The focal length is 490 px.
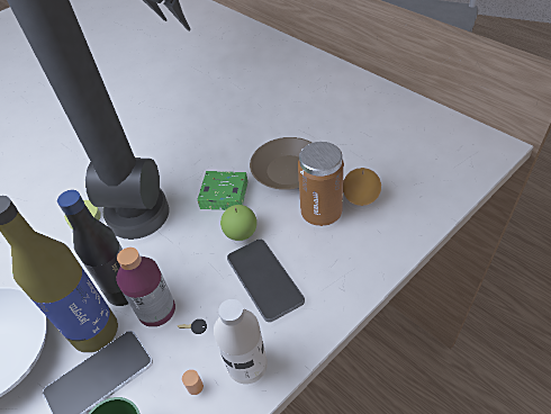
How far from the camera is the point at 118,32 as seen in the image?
139.7 centimetres

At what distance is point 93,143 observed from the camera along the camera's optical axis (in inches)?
29.30

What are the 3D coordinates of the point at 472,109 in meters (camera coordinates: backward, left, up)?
(-1.020, -0.405, 0.199)

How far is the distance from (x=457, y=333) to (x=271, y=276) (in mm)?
978

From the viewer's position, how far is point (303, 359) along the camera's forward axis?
2.343 ft

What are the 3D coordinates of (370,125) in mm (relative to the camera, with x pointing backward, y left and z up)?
(-1045, -200, 172)

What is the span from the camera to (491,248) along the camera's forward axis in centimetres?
120.9

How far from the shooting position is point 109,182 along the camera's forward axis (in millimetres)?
811

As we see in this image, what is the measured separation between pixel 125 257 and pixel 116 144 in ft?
0.630

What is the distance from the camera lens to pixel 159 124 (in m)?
1.106

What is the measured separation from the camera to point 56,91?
680 millimetres

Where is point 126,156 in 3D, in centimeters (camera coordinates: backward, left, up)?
(-79.3, 24.1, 8.1)

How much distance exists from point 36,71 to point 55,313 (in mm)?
878

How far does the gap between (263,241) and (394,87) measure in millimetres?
516

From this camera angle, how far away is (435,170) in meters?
0.943

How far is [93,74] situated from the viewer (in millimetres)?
682

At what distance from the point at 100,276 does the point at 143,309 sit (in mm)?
82

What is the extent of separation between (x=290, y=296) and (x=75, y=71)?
17.70 inches
